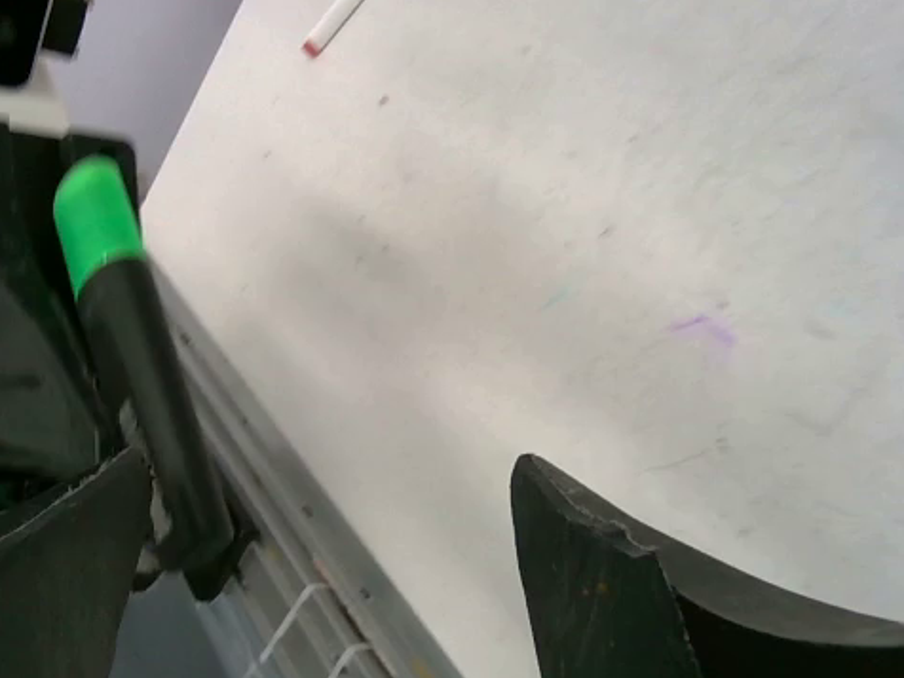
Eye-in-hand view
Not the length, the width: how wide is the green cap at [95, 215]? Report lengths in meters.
0.020m
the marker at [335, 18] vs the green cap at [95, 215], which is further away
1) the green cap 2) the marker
2) the marker
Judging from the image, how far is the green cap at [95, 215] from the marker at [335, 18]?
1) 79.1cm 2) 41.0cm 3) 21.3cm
2) 41.0cm
